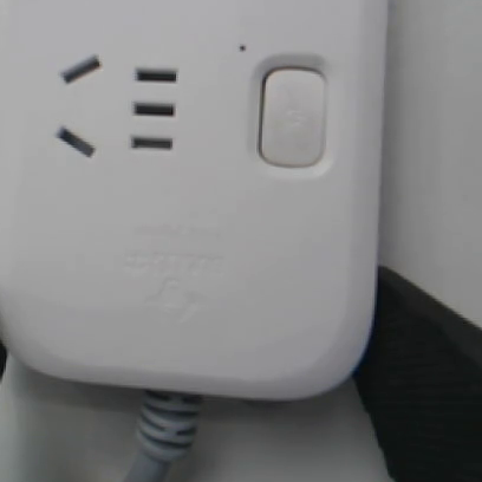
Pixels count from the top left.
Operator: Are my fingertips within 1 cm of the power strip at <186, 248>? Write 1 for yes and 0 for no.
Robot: 0
